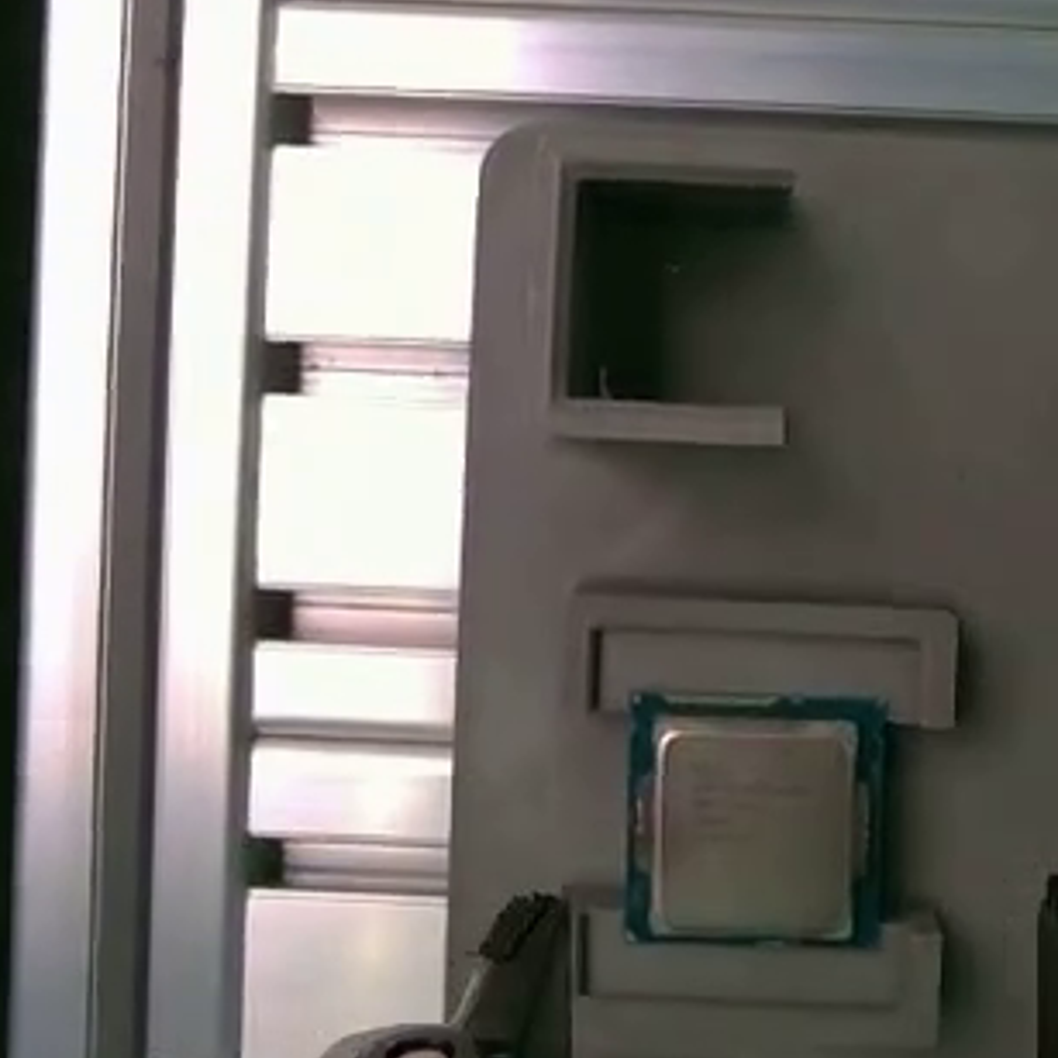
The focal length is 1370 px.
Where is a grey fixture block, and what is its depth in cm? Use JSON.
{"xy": [639, 646], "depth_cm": 20.4}
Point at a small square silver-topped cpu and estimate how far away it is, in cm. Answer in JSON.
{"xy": [753, 811], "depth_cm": 19.8}
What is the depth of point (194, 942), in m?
0.220
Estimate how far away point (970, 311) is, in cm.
21.3
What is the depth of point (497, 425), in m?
0.213
